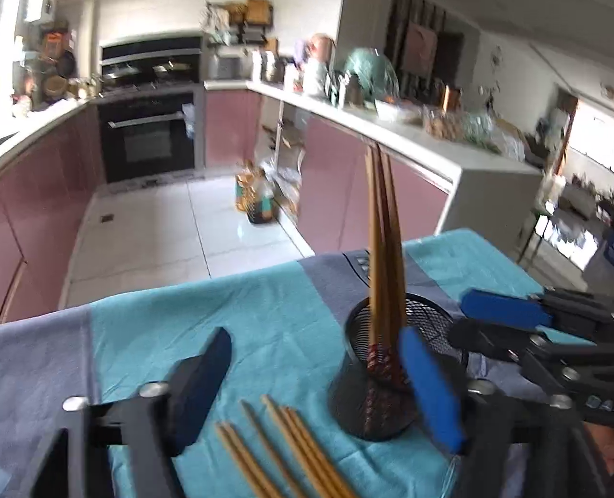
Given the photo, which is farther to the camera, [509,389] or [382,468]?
[509,389]

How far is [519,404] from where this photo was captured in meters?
0.063

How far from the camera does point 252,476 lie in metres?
0.172

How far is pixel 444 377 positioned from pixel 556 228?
4.546m

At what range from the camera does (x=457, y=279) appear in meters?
0.398

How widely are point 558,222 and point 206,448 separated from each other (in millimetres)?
4702

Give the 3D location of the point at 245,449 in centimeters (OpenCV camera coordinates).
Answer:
(-4.9, 15.7, 19.0)

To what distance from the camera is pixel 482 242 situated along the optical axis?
495mm

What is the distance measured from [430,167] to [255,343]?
63.0cm

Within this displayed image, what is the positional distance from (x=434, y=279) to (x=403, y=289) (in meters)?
0.225

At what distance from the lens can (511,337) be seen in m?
0.121

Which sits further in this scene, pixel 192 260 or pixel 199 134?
pixel 199 134

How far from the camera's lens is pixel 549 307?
13.9cm

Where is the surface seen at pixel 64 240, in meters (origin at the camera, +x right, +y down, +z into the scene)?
(-1.272, -0.050, 1.164)

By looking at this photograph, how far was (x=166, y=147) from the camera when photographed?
1971mm

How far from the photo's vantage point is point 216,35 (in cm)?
198.4
